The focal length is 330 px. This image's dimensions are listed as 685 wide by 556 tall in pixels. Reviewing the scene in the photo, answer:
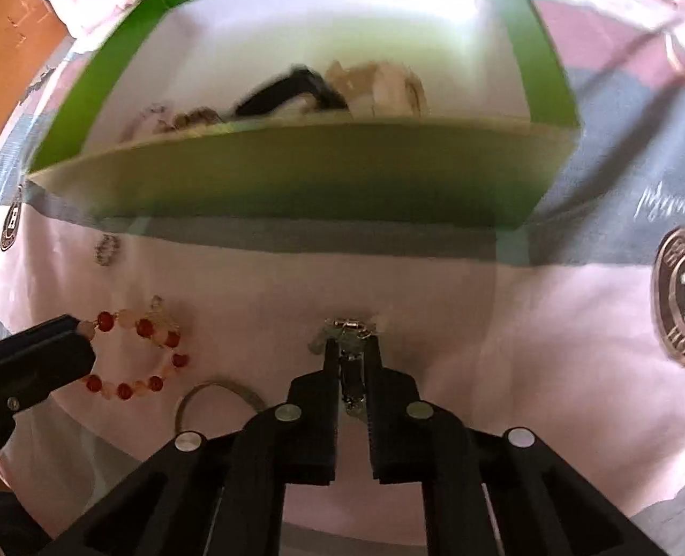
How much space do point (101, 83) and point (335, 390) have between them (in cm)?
26.2

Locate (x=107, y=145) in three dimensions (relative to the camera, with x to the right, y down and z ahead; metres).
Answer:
(-0.182, -0.099, 0.191)

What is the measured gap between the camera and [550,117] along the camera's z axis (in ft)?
0.287

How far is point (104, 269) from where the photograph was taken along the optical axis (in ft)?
0.590

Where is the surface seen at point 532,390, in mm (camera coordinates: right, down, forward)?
(81, 49, 119)

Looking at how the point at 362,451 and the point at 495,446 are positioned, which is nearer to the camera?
the point at 495,446

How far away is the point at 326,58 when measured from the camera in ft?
0.605

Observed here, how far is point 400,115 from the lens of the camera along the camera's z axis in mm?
80

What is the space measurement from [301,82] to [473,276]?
0.377 feet

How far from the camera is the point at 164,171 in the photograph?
0.119 meters

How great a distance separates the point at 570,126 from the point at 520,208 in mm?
46

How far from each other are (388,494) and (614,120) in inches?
9.57

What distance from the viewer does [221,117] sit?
0.188 metres

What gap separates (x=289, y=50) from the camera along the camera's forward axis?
19.4 centimetres

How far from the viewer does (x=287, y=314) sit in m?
0.147

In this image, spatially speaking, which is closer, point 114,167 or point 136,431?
point 114,167

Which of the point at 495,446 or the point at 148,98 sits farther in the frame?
the point at 148,98
